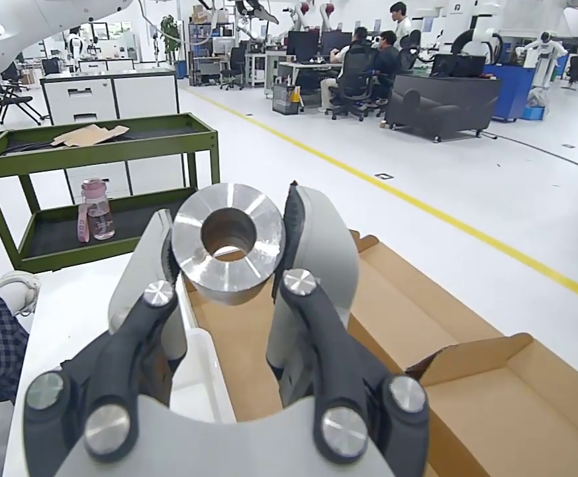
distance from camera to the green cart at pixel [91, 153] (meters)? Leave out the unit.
0.774

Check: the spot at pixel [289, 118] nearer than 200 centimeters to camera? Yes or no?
no

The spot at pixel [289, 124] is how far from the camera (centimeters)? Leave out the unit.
430.8

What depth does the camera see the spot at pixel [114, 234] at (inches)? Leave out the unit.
41.5

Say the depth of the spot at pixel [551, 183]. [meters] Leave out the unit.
2.956

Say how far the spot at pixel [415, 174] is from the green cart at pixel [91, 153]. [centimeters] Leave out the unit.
271.1

